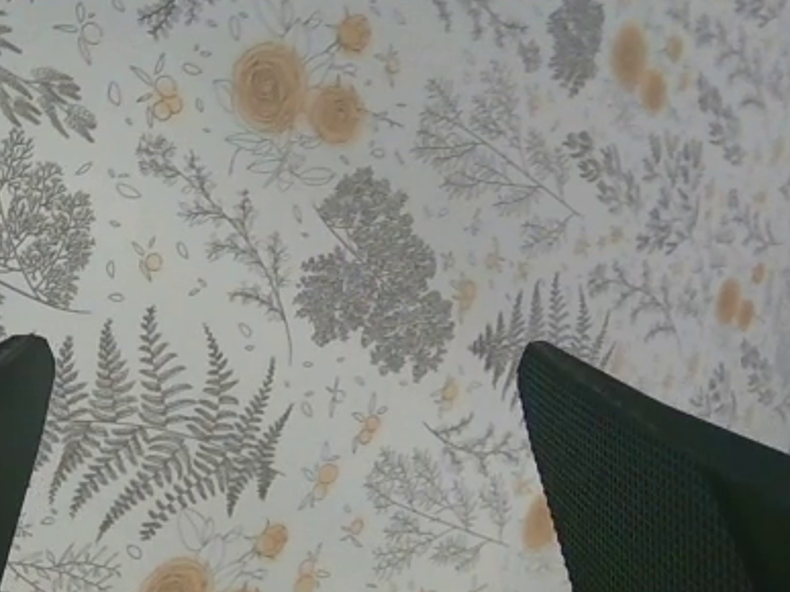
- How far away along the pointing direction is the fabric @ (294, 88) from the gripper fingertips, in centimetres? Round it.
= 21
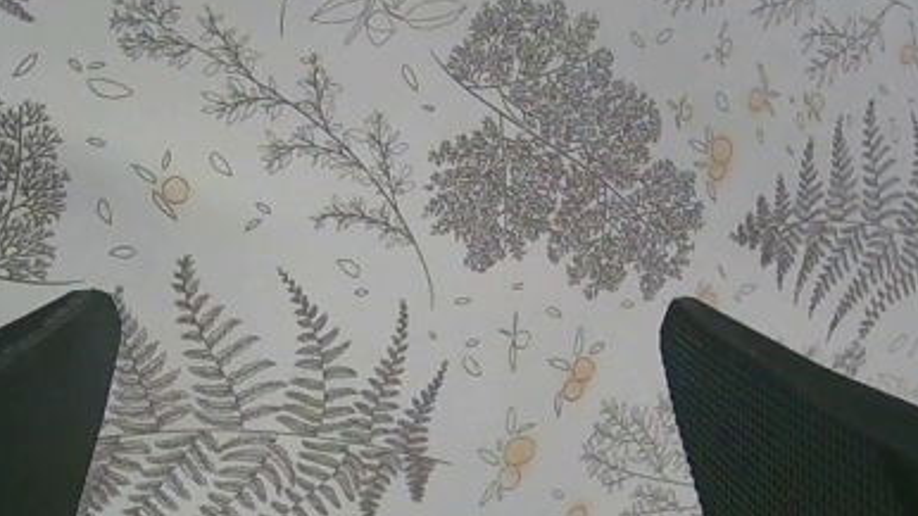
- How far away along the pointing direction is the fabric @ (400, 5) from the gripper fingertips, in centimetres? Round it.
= 14
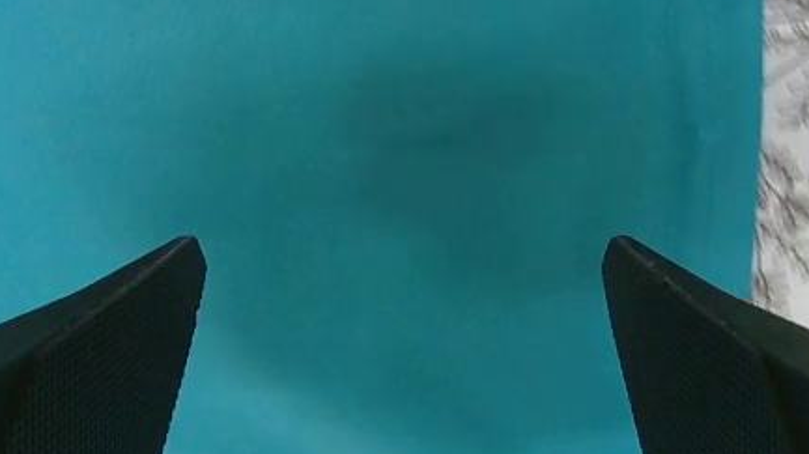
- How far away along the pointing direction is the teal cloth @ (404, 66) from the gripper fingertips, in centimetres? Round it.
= 4
